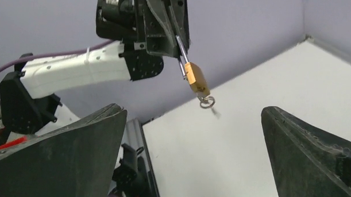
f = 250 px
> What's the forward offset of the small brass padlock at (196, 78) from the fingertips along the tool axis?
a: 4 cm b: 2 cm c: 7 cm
c
